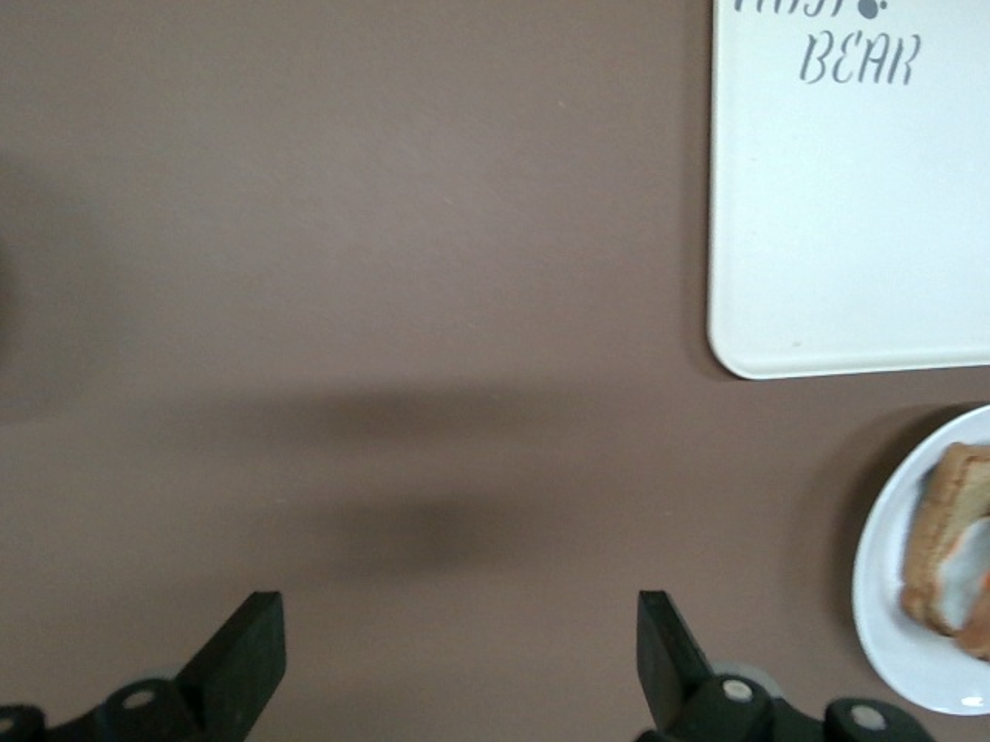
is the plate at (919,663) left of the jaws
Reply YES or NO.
NO

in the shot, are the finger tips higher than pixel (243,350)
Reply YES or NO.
NO

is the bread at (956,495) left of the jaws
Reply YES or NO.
NO

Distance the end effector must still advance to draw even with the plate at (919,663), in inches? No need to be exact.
10

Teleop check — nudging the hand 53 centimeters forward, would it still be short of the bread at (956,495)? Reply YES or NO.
NO

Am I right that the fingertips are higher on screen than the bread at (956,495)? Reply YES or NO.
NO

